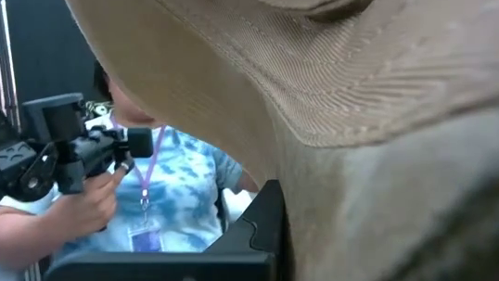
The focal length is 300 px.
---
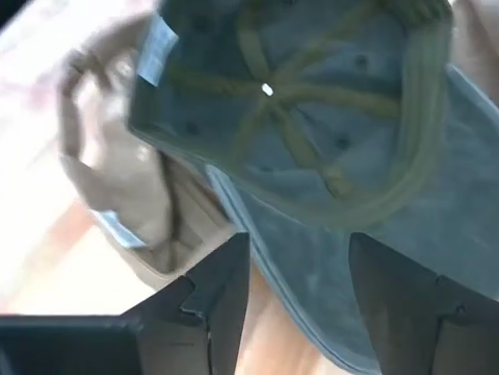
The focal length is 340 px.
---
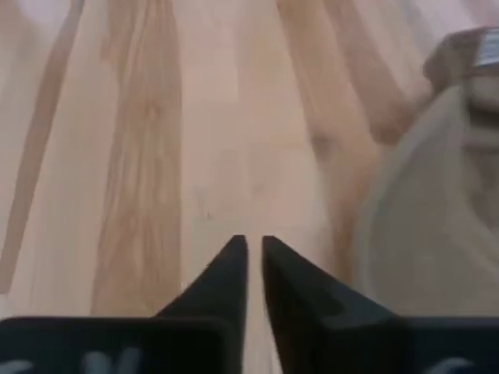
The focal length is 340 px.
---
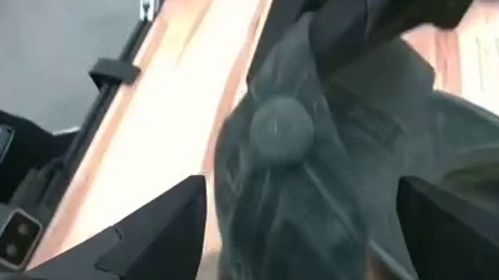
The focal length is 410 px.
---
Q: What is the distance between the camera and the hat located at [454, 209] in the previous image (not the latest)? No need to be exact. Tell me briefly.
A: Somewhere near 21 cm.
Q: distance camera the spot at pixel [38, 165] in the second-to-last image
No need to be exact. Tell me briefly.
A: 21 cm or so.
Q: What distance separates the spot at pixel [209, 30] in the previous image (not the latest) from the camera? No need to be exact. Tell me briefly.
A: Roughly 29 cm.
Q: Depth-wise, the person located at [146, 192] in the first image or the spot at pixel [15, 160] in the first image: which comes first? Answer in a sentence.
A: The nearer one is the spot at pixel [15, 160] in the first image.
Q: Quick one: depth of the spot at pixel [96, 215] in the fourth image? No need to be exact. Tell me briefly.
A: About 41 cm.
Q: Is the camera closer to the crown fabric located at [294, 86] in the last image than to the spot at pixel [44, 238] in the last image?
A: yes
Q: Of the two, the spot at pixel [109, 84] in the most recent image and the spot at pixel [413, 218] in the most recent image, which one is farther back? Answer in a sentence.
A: The more distant is the spot at pixel [109, 84] in the most recent image.
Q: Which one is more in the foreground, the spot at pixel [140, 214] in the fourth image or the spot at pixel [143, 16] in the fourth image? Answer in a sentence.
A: I'd say the spot at pixel [140, 214] in the fourth image.
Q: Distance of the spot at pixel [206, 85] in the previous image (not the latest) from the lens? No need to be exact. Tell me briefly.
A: About 26 cm.
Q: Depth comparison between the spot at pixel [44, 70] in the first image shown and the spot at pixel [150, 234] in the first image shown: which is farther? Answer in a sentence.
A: The spot at pixel [44, 70] in the first image shown is more distant.
